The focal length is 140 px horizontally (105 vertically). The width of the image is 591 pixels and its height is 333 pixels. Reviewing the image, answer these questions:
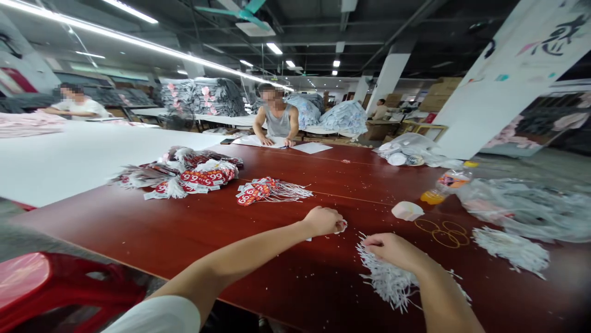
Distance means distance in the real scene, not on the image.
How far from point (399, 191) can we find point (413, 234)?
1.046ft

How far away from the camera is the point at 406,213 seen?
1.642 ft

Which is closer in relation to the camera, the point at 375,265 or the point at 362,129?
the point at 375,265

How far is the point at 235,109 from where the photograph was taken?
10.753 ft

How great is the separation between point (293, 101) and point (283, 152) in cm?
207.8

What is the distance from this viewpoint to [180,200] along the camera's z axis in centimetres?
59.8

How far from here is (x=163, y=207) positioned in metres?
0.556

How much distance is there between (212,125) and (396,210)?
5640mm

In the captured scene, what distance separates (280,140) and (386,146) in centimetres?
90.5

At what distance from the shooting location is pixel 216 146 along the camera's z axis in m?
1.221

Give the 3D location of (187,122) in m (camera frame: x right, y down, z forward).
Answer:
(-1.490, -0.903, 2.083)

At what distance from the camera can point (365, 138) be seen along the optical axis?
577.4cm

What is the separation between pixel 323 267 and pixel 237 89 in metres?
3.792

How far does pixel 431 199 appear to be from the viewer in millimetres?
618

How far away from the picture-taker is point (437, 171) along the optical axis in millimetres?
1013

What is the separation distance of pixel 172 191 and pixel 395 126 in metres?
6.257

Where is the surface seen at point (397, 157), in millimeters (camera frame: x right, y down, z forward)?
(739, -115, 1005)

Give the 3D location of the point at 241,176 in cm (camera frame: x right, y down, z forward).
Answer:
(-26.4, 4.7, 76.3)

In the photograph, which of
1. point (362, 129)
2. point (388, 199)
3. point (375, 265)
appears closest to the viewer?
point (375, 265)

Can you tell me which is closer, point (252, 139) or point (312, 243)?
point (312, 243)

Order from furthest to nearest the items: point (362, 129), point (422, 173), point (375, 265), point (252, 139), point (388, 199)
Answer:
point (362, 129), point (252, 139), point (422, 173), point (388, 199), point (375, 265)

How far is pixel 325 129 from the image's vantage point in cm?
280.0

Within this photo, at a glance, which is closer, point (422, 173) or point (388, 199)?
point (388, 199)
